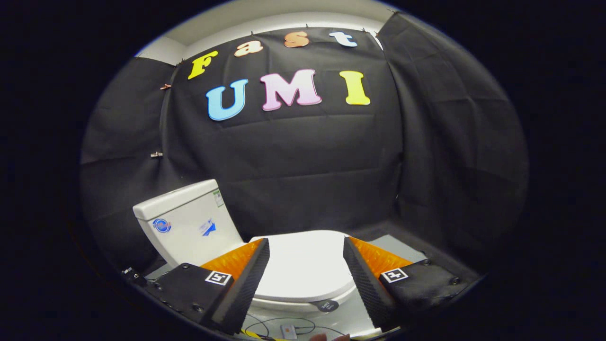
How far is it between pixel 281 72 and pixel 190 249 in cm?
112.6

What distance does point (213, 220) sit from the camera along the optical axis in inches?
17.14

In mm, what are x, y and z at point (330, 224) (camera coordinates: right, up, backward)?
(157, -369, -990)

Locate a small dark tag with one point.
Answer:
(326, 305)

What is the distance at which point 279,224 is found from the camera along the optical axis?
97.7 cm

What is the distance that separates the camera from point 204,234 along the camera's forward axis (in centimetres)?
36.9

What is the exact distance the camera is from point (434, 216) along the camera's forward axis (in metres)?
0.674

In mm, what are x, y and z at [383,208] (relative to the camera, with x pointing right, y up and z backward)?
(548, -262, -998)

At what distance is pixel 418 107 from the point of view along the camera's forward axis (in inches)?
26.67

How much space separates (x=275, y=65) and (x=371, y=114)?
746 mm

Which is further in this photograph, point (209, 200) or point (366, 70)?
point (366, 70)

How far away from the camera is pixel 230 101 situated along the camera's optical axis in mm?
806

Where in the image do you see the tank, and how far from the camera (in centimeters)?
[187, 225], 31.4 centimeters

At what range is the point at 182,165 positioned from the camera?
87.9 centimetres

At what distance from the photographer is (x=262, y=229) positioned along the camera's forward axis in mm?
988

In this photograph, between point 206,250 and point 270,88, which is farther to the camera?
point 270,88

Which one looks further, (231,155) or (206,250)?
(231,155)

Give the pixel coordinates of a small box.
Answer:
[288, 330]

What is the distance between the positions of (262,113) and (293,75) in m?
0.357

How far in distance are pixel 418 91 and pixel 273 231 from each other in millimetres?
1433
